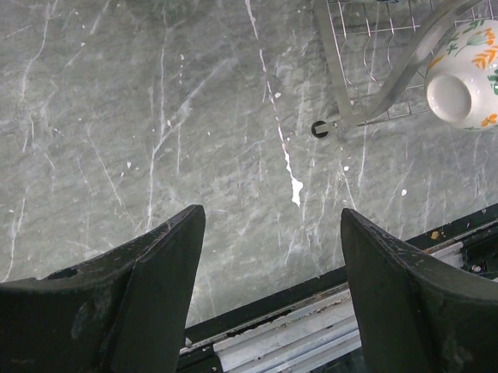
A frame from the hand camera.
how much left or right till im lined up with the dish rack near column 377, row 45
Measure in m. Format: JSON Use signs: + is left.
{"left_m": -0.147}

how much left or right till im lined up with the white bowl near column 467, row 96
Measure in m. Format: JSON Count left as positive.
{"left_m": -0.180}

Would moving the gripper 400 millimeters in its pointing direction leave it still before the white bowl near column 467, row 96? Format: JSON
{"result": false}

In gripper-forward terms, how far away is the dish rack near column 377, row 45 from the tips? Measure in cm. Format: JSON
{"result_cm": 38.5}

